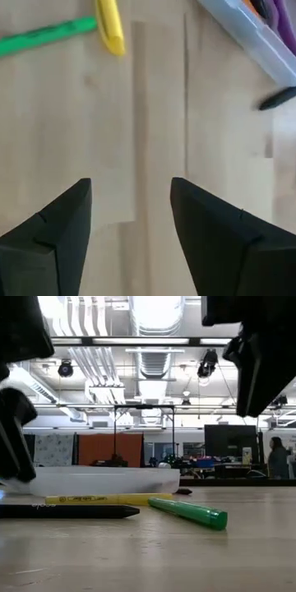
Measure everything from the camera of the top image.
Along where the gripper points, the separation between its tips and the dark pen at (285, 97) is 14.2 centimeters.
In the wrist camera view, aligning the jaws with the dark pen at (285, 97) takes a move of 14.3 centimeters right and 1.5 centimeters up.
